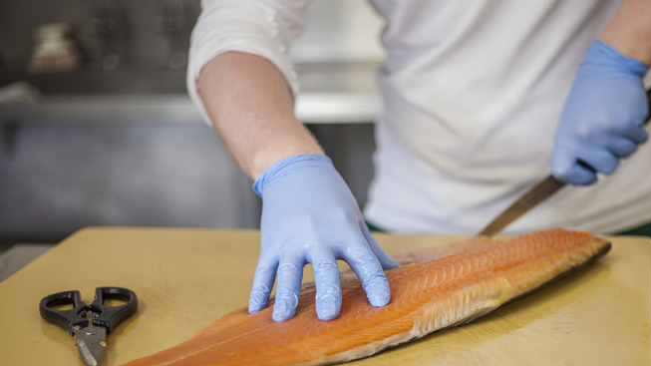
The true width of the blue latex glove at (312,238) is 0.112 m.
